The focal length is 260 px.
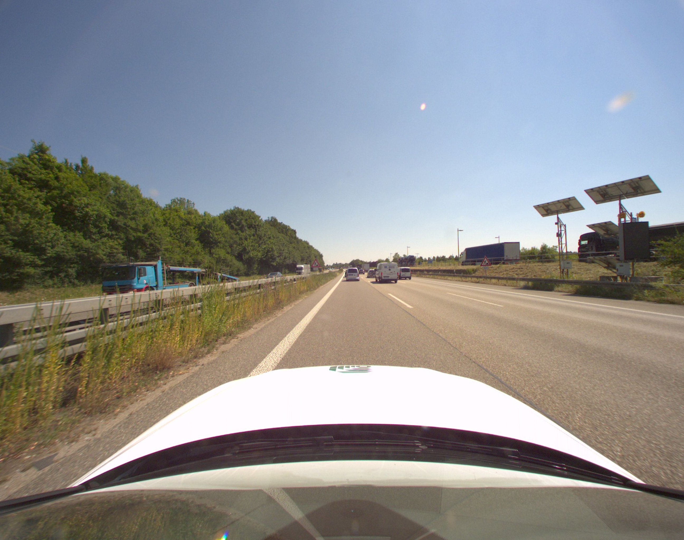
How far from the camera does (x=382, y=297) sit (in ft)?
46.7

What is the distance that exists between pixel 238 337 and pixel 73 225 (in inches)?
1305

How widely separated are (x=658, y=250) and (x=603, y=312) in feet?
38.6

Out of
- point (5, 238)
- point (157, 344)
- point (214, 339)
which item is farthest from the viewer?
point (5, 238)

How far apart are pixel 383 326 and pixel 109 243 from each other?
3550 centimetres

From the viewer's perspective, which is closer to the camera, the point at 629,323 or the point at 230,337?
the point at 230,337

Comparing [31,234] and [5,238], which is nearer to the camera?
[5,238]

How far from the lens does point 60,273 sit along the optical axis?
24.3 metres

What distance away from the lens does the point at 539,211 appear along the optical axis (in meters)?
20.7

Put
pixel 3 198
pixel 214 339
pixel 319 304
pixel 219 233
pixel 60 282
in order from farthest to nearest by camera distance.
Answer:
pixel 219 233 > pixel 60 282 > pixel 3 198 > pixel 319 304 > pixel 214 339

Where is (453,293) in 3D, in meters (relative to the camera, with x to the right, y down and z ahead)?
(6.55, 1.52, 15.75)

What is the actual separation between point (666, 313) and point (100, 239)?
4393 cm

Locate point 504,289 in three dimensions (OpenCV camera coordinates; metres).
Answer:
(11.11, 1.46, 18.03)

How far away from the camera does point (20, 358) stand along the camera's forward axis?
2.67 metres

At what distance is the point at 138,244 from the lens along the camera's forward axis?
31903 mm

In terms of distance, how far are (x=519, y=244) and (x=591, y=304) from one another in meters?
36.1

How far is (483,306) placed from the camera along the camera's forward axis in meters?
10.3

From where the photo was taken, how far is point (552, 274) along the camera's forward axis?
22918mm

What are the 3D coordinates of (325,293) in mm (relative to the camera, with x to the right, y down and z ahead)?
(-1447, 1643, 17161)

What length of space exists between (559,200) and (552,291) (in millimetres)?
7559

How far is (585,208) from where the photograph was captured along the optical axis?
60.7ft

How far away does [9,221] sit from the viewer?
19.9 m
